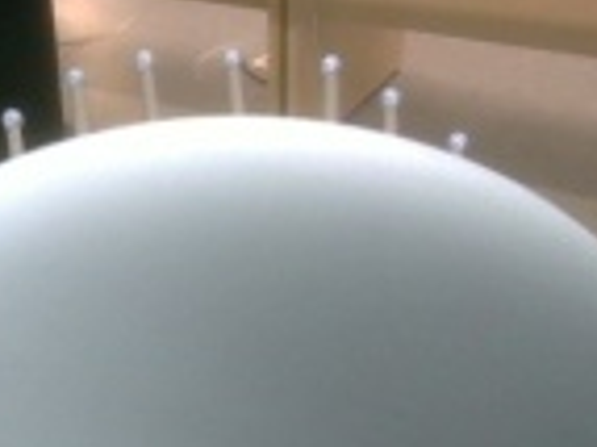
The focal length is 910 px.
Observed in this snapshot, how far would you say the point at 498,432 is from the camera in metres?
0.068

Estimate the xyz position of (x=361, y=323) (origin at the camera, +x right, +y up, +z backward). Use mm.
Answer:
(4, -7, -66)

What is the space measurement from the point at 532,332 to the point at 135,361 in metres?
0.028

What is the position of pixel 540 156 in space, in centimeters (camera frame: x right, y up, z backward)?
(48.6, 13.7, -204.9)

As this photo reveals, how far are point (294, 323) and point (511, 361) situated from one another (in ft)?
0.051

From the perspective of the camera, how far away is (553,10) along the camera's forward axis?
1637mm

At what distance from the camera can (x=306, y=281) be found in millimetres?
66

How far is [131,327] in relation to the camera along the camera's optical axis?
0.063 meters

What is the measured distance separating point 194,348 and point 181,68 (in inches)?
94.65

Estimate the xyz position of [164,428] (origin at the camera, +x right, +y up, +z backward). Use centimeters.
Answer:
(-0.9, -1.4, -6.3)

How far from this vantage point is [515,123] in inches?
85.38

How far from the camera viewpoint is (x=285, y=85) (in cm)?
188.7

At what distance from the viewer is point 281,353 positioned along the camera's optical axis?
6.5 centimetres

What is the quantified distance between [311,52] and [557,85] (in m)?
0.713

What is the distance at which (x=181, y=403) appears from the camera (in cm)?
6.3

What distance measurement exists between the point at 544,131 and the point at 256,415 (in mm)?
2154

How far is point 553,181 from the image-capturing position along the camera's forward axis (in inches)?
77.23
